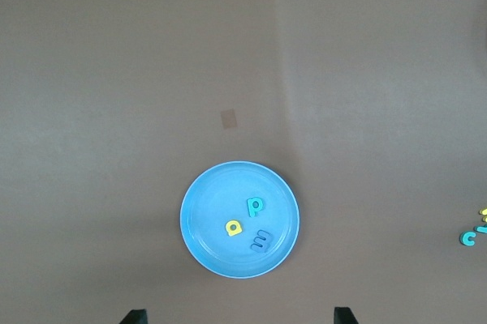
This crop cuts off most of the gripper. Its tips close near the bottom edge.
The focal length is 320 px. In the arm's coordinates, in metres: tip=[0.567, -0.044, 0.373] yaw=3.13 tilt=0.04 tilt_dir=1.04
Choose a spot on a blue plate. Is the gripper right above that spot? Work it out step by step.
Blue plate: pixel (203, 240)
Where the gripper would land: (261, 204)
Gap right in the image ≈ -0.100 m
Gap up in the image ≈ -0.061 m
Image right, in the arm's axes = (cos(yaw), sin(yaw)) = (cos(3.13), sin(3.13)) = (-1.000, 0.012)
Image up, in the arm's axes = (-sin(yaw), cos(yaw)) = (-0.012, -1.000)
Move = gap right * image right + gap up * image up = -0.100 * (-1.000, 0.012) + (-0.061) * (-0.012, -1.000) = (0.101, 0.060) m
Target = tip + move = (0.567, -0.044) + (0.101, 0.060) = (0.668, 0.016) m
Length of the move = sqrt(0.101^2 + 0.060^2) = 0.117 m
Lined up (within 0.02 m)? 0.117 >= 0.02, so no
